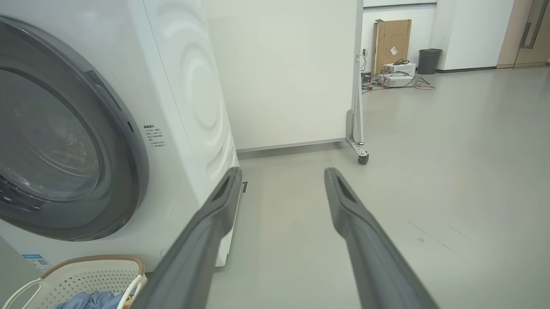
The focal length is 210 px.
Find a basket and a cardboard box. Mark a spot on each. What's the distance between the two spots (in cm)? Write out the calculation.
Basket: pixel (100, 273), depth ≈ 54.6 cm
Cardboard box: pixel (392, 31), depth ≈ 243.7 cm
Offset across the image ≈ 268.0 cm
Depth offset = 243.7 - 54.6 = 189.1 cm
Straight-line distance = √(offset across the image² + depth offset²) = √(268.0² + 189.1²) = 328.0 cm
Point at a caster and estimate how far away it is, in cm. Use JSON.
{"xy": [363, 159], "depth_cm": 99.6}
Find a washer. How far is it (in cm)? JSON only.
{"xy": [119, 155], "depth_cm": 37.3}
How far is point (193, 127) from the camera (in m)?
0.49
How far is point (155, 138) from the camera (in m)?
0.40
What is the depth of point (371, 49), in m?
2.62
